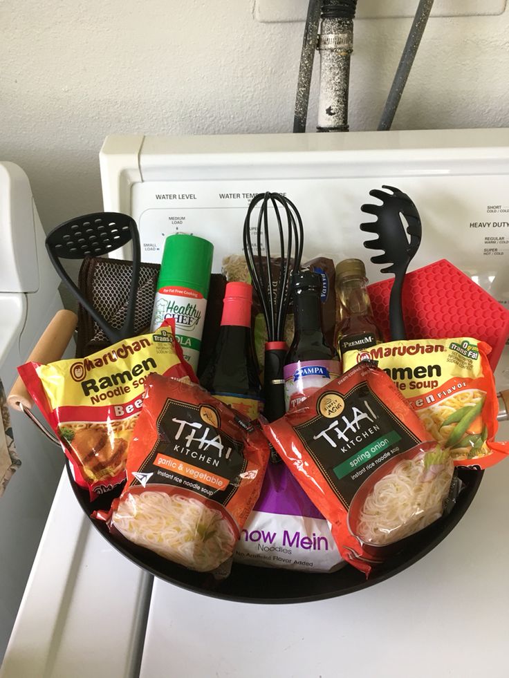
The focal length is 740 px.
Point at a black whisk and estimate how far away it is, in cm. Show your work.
Location: (270, 286)
Opposite edges: (272, 193), (272, 421)
Size in the image = 421 - 193 = 228 px
True size ≈ 24.0 cm
Distance = focal length * true size / size in the image = 740 * 24.0 / 228 = 77.9 cm
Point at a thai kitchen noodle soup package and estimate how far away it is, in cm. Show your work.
Location: (365, 462)
Opposite edges: (324, 388), (402, 537)
Size in the image = sqrt((402 - 324)^2 + (537 - 388)^2) = 168 px
True size ≈ 14.1 cm
Distance = focal length * true size / size in the image = 740 * 14.1 / 168 = 62.1 cm
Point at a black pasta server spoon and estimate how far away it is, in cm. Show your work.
Location: (393, 245)
Opposite edges: (391, 186), (399, 339)
Size in the image = sqrt((399 - 391)^2 + (339 - 186)^2) = 153 px
True size ≈ 15.7 cm
Distance = focal length * true size / size in the image = 740 * 15.7 / 153 = 75.9 cm
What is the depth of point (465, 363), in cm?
66.6
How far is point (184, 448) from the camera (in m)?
0.62
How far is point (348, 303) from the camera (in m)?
0.76
